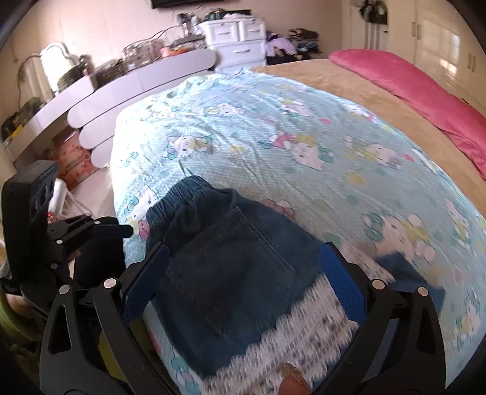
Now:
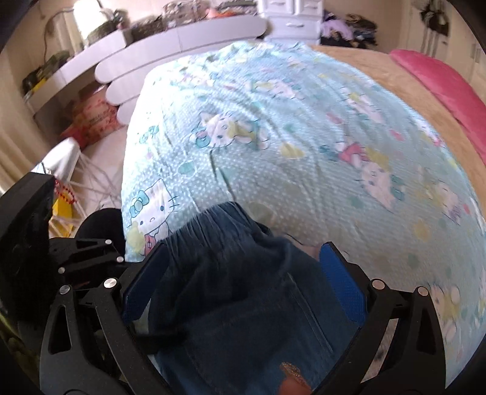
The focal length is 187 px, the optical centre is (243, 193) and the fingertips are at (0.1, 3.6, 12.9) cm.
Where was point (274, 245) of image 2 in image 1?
[225, 192]
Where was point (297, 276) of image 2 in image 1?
[243, 208]
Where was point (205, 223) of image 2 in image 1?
[179, 186]
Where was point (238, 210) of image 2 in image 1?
[199, 178]
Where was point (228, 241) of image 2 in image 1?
[195, 191]
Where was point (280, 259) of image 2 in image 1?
[230, 199]
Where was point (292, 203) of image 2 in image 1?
[240, 179]
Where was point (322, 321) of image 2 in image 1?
[275, 243]
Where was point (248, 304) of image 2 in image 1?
[214, 230]
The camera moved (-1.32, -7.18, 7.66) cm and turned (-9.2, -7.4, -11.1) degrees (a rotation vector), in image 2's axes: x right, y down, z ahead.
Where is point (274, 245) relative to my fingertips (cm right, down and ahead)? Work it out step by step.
Same point in image 1: (225, 192)
Lens distortion: small
Corrected for the turn = (225, 192) rotated by (9.2, 7.4, 11.1) degrees = (252, 161)
Disparity in y = 161 − 245 = -84 px
Pixels from centre = 161 − 193 = -32 px
Depth = (focal length × move down − pixels from centre × move ahead) / disparity = (187 × (-7.18) − (-32) × 7.66) / (-84) = (-1342.66 − (-245.12)) / (-84) = -1097.54 / (-84) = 13.1 cm
Right of the camera ≈ 2.3 cm
Down from the camera ≈ 3.8 cm
Offset = (right, down, depth) − fingertips = (2.3, 3.8, 13.1) − (0.1, 3.6, 12.9) = (2.2, 0.2, 0.2) cm
Between the fingers? maybe
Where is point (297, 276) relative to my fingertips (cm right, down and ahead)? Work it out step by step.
Same point in image 1: (243, 208)
Lens distortion: too large to triangulate
Depth by eye ≈ 11.9 cm
Right of the camera ≈ 3.9 cm
Down from the camera ≈ 5.9 cm
Offset = (right, down, depth) − fingertips = (3.9, 5.9, 11.9) − (0.1, 3.6, 12.9) = (3.8, 2.3, -1.0) cm
Between the fingers? no
